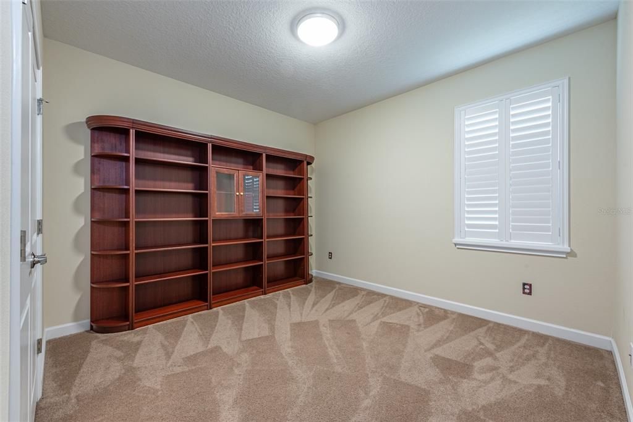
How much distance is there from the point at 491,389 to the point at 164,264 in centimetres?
323

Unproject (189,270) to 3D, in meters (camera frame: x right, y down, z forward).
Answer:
(-1.52, 0.71, 3.35)

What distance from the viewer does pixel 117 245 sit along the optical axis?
113 inches

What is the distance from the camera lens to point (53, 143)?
2576 millimetres

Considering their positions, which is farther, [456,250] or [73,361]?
[456,250]

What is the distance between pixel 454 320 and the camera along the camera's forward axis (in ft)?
9.65

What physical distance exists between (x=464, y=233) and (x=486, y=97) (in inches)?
57.7

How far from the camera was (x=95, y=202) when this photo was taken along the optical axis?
275 centimetres

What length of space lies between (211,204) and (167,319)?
131cm

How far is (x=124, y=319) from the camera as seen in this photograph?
278 cm

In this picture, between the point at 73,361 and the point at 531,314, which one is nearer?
the point at 73,361

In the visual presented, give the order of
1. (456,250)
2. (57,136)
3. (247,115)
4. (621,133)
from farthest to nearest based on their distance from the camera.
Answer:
(247,115) → (456,250) → (57,136) → (621,133)

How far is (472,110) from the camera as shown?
10.1 ft

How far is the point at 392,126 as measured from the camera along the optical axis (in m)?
3.83

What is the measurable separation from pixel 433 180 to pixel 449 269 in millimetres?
1070

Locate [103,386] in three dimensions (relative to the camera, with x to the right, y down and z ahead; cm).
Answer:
(-141, 116, 185)

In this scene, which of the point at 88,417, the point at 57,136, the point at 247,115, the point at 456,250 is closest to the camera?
the point at 88,417

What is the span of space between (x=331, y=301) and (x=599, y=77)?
133 inches

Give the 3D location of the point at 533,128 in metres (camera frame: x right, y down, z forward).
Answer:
(2.06, -0.79, 2.67)

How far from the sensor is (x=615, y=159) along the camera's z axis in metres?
2.28

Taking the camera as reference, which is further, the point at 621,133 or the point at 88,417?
the point at 621,133

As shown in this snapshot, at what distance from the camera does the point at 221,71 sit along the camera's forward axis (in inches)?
124

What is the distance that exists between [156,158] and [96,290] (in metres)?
1.44
